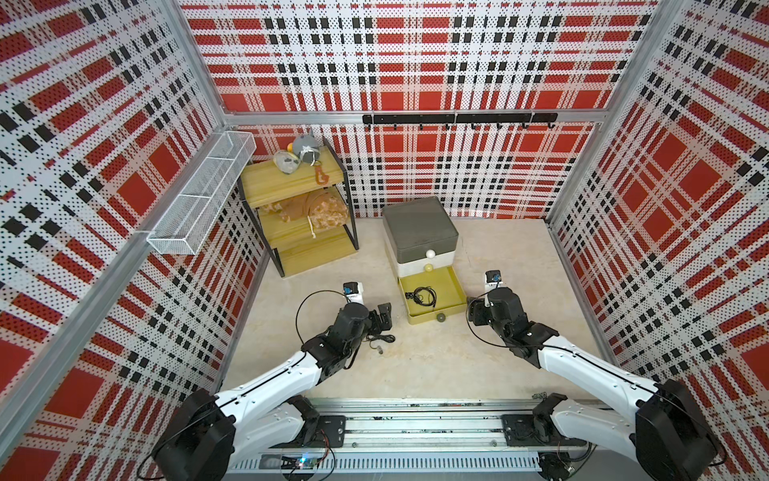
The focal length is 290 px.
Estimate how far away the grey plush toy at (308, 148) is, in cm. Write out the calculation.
Edge pixels: (299, 135), (316, 160)
Physical size ≈ 9.0 cm
Apparent size = √((316 − 299)² + (160 − 135)²) = 30 px
Depth = focal length × physical size / apparent size = 290 × 9.0 / 30 = 87.0 cm
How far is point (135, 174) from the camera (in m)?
0.624
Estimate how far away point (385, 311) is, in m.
0.757
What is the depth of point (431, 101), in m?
0.894
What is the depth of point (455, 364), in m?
0.869
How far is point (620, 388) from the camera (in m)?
0.459
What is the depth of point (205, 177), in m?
0.825
